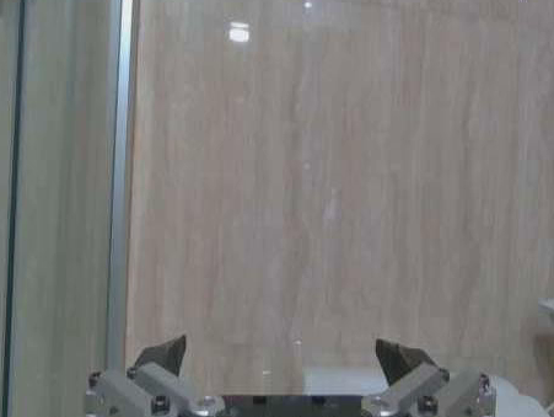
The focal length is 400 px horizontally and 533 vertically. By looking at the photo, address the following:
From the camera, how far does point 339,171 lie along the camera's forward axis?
89.0cm

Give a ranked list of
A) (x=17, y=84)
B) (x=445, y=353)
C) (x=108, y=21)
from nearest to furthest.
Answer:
(x=17, y=84) < (x=108, y=21) < (x=445, y=353)

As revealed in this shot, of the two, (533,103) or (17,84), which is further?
(533,103)

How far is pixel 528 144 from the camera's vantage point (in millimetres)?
950

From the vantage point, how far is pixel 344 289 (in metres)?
0.876

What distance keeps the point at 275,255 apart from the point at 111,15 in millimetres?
497

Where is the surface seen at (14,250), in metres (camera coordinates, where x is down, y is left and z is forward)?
(0.035, 0.295, 0.438)

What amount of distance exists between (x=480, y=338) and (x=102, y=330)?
2.679 ft

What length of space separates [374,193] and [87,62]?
1.992ft

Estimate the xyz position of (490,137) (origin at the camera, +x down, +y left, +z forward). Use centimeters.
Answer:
(-12.3, -49.1, 94.1)

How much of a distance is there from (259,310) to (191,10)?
50.6cm

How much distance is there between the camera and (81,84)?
67.4cm

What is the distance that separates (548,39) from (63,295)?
3.627ft

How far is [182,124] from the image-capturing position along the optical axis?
33.62 inches

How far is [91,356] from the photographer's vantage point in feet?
2.412

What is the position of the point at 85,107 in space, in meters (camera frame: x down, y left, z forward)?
(-0.131, 0.336, 0.693)

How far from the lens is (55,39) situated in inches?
22.08

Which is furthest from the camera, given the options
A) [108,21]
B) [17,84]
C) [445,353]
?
[445,353]

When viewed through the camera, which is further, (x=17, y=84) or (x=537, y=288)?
(x=537, y=288)

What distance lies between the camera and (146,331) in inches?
31.76

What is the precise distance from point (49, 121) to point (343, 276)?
59.9 centimetres

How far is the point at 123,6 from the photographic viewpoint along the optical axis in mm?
824
